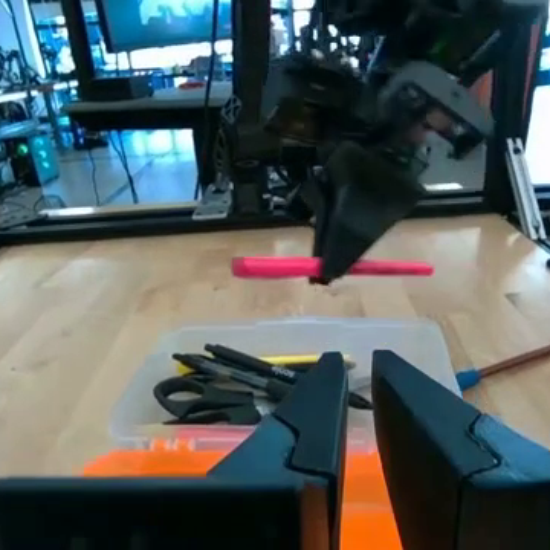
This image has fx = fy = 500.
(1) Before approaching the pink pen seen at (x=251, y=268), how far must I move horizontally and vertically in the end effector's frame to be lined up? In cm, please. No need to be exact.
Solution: 4 centimeters left; 3 centimeters down
